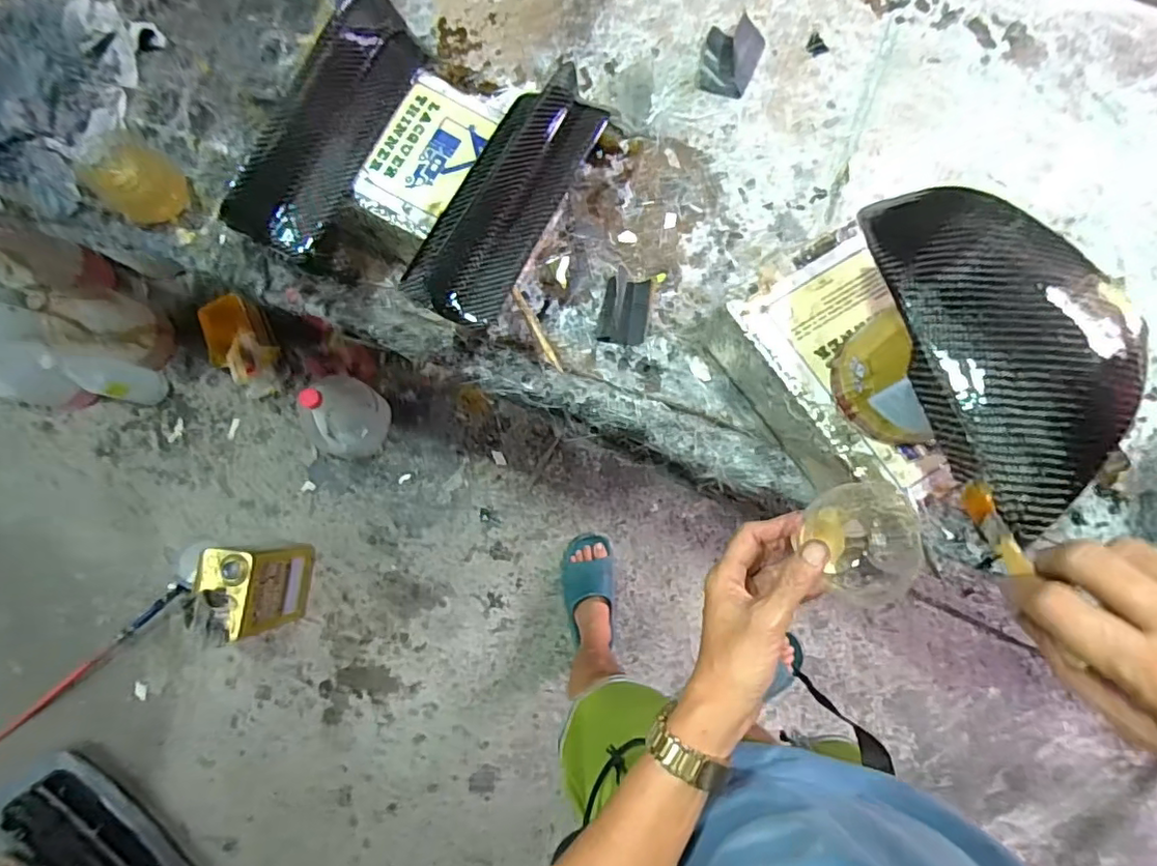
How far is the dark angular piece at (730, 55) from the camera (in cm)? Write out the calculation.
Endpoints: (744, 13), (714, 94)
Physical size ≈ 9.8 cm
Apparent size = sqrt((744 - 714)^2 + (94 - 13)^2) = 86 px
Focal length ≈ 600 px
Depth = focal length * physical size / apparent size = 600 * 9.8 / 86 = 68.4 cm
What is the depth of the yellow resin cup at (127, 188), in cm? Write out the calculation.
Endpoints: (106, 150), (177, 221)
Physical size ≈ 11.3 cm
Apparent size = sqrt((177 - 106)^2 + (221 - 150)^2) = 100 px
Depth = focal length * physical size / apparent size = 600 * 11.3 / 100 = 67.8 cm
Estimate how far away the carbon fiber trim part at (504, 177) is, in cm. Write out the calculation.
Endpoints: (572, 66), (427, 309)
Physical size ≈ 26.4 cm
Apparent size = sqrt((572 - 427)^2 + (309 - 66)^2) = 283 px
Depth = focal length * physical size / apparent size = 600 * 26.4 / 283 = 56.0 cm
